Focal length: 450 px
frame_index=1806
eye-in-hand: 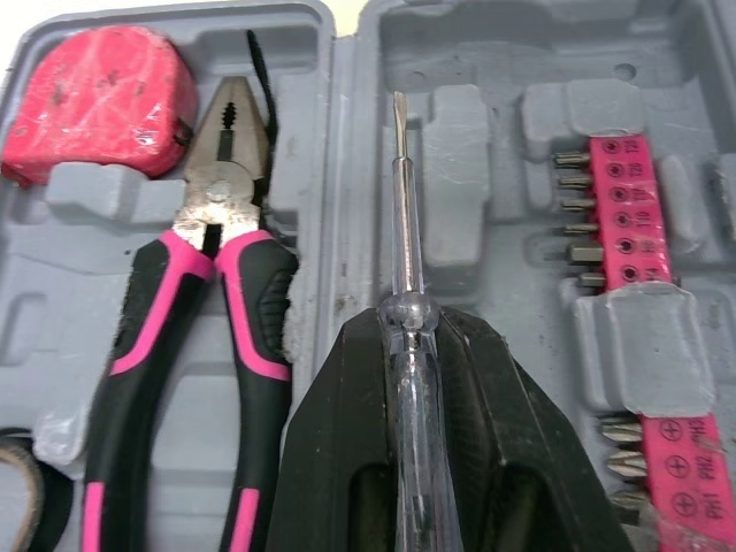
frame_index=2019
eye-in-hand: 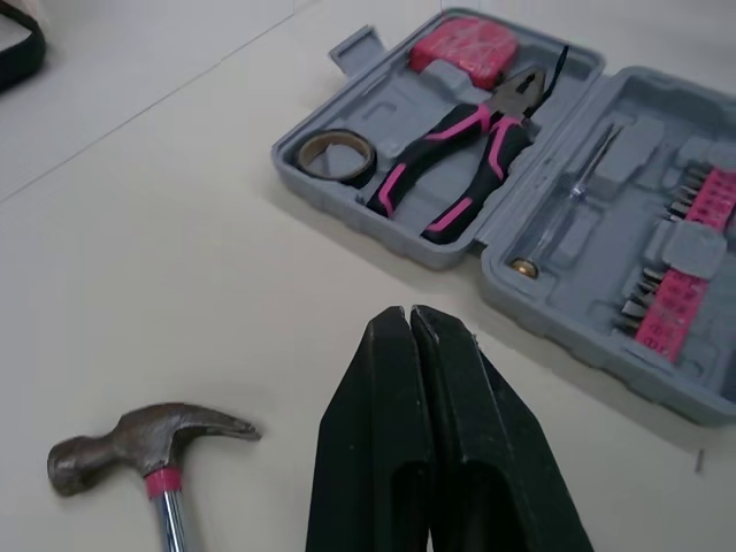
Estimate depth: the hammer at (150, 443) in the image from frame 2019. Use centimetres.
17.3 centimetres
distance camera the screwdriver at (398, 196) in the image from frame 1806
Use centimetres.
11.5 centimetres
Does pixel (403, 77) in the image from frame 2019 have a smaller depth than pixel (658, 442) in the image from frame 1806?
no
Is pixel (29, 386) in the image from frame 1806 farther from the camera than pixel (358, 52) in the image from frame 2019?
no
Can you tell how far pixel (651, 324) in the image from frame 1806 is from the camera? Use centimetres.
11.6 centimetres
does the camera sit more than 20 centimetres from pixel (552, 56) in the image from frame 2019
yes
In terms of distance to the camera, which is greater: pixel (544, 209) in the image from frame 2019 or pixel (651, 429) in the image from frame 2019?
pixel (544, 209) in the image from frame 2019
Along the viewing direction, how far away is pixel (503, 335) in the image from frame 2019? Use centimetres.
20.5 centimetres
